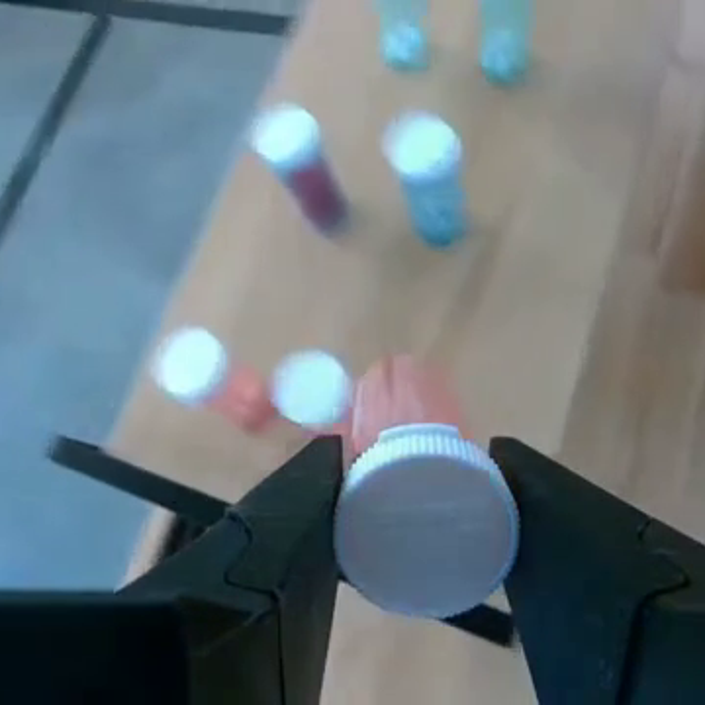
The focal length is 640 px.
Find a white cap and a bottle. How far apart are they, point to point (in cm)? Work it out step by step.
White cap: at (310, 375), depth ≈ 21.9 cm
Bottle: at (418, 143), depth ≈ 23.7 cm
Gap across the image ≈ 9.4 cm
Depth gap = 23.7 − 21.9 = 1.8 cm
Straight-line distance = √(gap across the image² + depth gap²) = √(9.4² + 1.8²) = 9.6 cm
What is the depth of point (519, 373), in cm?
25.9
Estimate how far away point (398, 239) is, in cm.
29.3
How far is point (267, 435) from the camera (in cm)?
28.1
